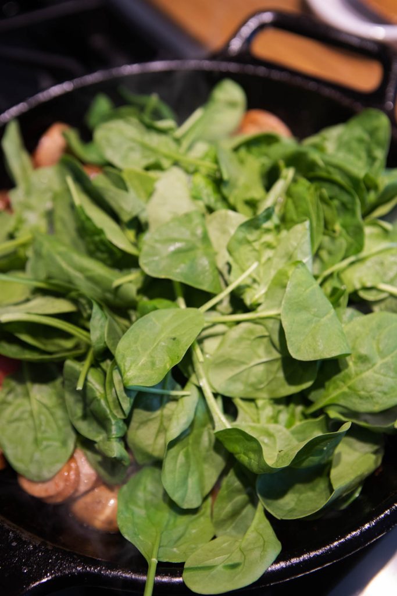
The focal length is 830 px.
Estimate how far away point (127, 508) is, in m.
0.342
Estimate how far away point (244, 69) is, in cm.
47.4
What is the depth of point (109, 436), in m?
0.333
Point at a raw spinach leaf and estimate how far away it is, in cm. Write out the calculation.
Pixel: (193, 461)
Edges: (182, 507), (203, 398)
Size in the image = √((203 - 182)² + (507 - 398)²) = 111 px
Actual size ≈ 4.6 cm
Distance = focal length · actual size / size in the image = 830 · 4.6 / 111 = 34.4 cm
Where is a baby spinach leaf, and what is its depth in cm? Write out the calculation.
Pixel: (278, 446)
Edges: (217, 437), (336, 446)
Size in the image = √((336 - 217)² + (446 - 437)²) = 119 px
Actual size ≈ 4.7 cm
Distance = focal length · actual size / size in the image = 830 · 4.7 / 119 = 32.8 cm
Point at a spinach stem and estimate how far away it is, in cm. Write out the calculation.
Pixel: (201, 372)
Edges: (174, 281), (220, 426)
Size in the image = √((220 - 174)² + (426 - 281)²) = 152 px
Actual size ≈ 6.4 cm
Distance = focal length · actual size / size in the image = 830 · 6.4 / 152 = 34.9 cm
